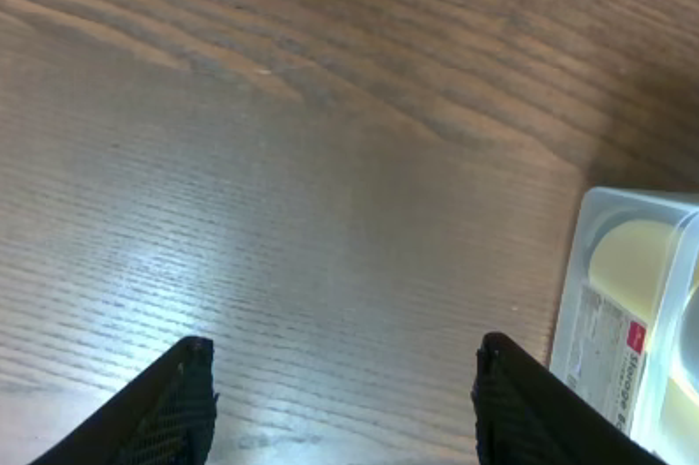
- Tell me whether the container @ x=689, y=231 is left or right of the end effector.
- Right, I think.
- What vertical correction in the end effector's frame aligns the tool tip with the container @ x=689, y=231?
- The gripper should go 2.1 inches down.
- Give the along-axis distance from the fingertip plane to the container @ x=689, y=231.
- I'd say 4.8 inches.
